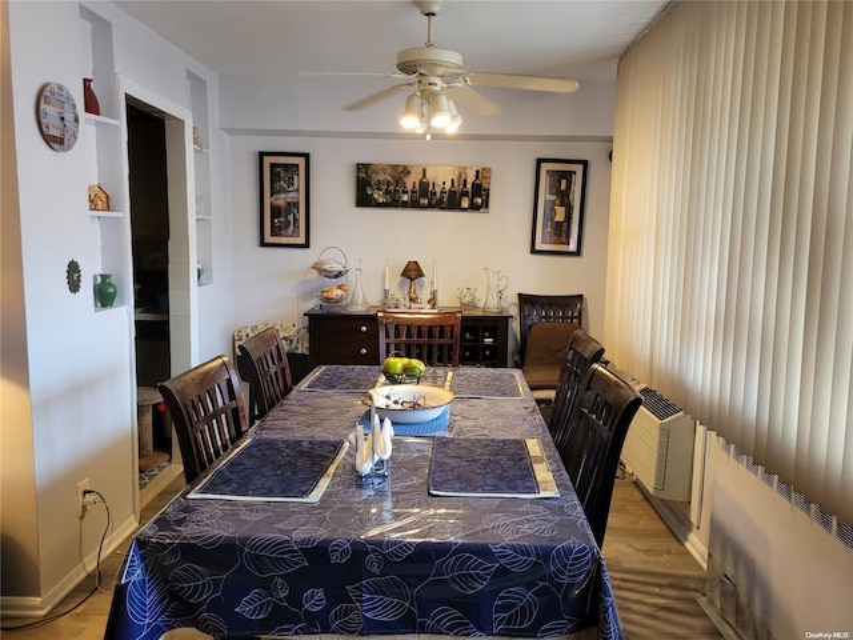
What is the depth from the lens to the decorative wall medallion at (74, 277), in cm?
244.9
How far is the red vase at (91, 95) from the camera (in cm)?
260.0
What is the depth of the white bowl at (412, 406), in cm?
215.6
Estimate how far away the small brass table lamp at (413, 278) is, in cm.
443.6
